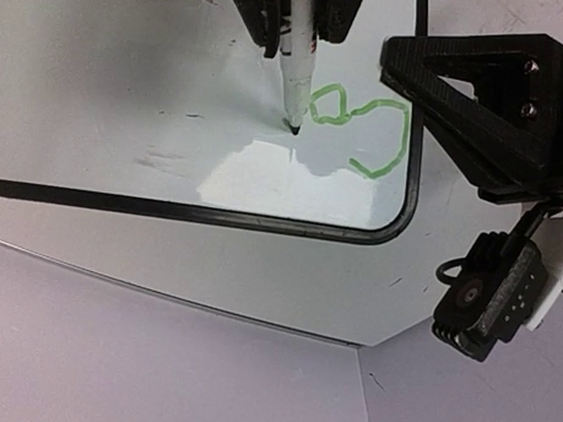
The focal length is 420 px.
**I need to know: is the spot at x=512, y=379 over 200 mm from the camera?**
yep

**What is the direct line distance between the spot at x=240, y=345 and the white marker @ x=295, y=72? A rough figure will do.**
about 606 mm

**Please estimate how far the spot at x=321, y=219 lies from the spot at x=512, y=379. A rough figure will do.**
about 561 mm

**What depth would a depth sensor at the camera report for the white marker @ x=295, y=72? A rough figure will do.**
about 105 mm

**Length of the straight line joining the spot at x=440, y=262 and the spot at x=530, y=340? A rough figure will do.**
about 194 mm

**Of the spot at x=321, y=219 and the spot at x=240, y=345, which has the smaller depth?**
the spot at x=321, y=219

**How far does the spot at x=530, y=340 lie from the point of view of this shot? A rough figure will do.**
about 531 mm

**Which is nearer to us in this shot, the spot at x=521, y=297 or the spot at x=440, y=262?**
the spot at x=521, y=297

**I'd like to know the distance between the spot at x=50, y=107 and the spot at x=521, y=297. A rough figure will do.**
about 190 mm

